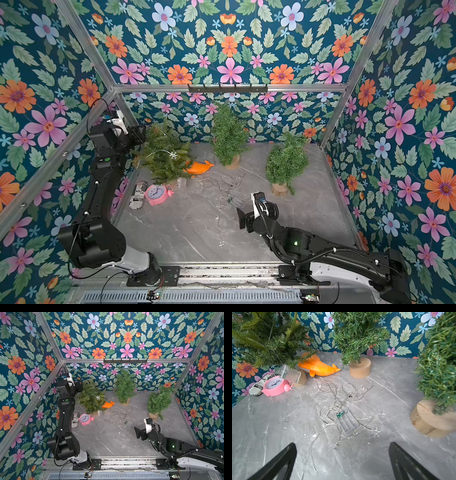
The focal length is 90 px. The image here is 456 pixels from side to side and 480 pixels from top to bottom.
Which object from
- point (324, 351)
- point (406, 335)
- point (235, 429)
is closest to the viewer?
point (235, 429)

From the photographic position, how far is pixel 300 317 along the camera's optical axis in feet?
1.973

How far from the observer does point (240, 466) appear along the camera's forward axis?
0.933 feet

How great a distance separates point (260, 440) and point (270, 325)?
367 millimetres

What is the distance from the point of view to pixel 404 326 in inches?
18.25

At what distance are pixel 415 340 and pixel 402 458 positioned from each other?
60.2cm

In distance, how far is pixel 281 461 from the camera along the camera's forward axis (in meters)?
0.077

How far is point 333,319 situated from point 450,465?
0.722 metres

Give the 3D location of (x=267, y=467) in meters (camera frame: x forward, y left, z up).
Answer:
(0.069, 0.057, -0.049)

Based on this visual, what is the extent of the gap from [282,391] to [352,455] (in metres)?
0.421

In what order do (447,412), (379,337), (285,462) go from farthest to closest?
(379,337), (447,412), (285,462)

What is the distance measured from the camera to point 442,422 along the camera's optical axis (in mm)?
249

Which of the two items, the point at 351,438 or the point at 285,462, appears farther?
the point at 351,438

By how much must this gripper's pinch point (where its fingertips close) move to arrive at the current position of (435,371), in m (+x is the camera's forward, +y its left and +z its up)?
(0.052, -0.143, 0.084)

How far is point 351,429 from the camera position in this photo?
316 millimetres

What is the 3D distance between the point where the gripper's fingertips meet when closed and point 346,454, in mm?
209

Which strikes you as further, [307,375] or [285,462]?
[307,375]

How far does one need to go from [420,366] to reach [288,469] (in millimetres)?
247

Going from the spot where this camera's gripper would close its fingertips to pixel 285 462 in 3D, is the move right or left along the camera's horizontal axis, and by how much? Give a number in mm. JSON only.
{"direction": "left", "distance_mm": 48}

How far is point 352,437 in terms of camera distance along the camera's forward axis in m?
0.302

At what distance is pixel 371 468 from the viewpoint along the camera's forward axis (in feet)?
0.821

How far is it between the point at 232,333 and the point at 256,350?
5.5 cm

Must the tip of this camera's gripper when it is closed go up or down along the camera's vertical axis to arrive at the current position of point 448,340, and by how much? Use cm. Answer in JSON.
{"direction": "up", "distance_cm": 12.9}

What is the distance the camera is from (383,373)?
18.50 inches

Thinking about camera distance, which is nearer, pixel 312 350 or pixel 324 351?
pixel 312 350

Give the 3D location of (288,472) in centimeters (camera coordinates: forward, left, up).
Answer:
(8.5, 5.1, -6.5)

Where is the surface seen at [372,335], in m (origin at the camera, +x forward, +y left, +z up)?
(0.312, -0.093, 0.188)
